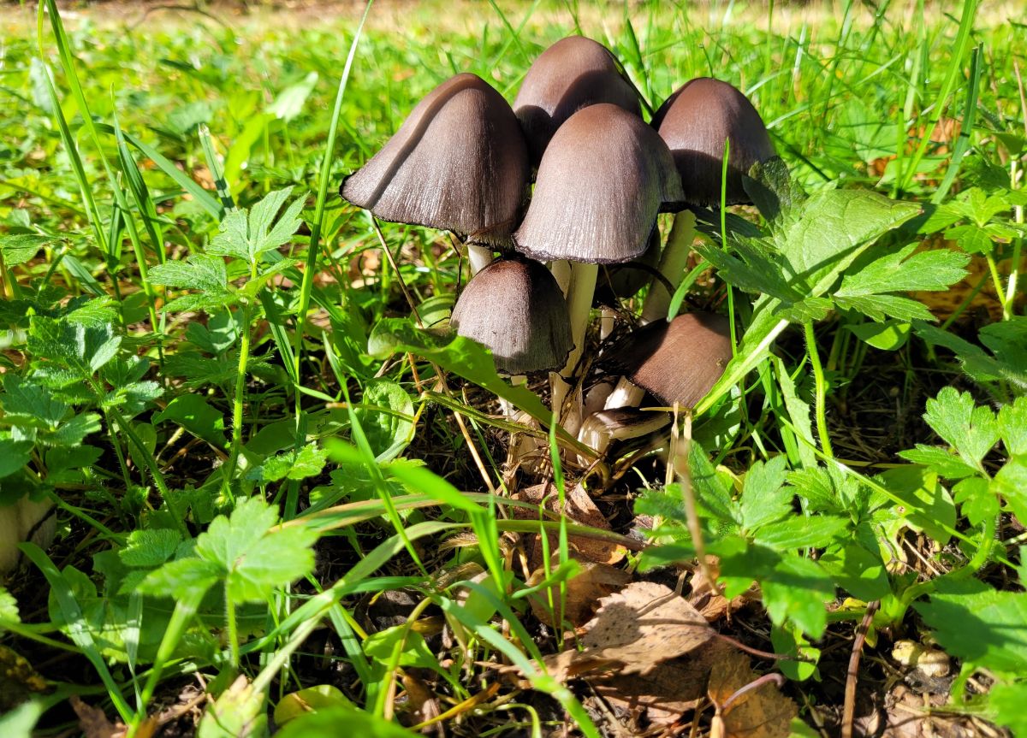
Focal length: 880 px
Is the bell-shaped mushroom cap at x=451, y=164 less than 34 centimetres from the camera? yes
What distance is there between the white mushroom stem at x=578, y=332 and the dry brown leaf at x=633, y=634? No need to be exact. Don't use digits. ten centimetres
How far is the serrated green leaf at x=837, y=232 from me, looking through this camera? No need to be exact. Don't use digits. twenty-four centimetres
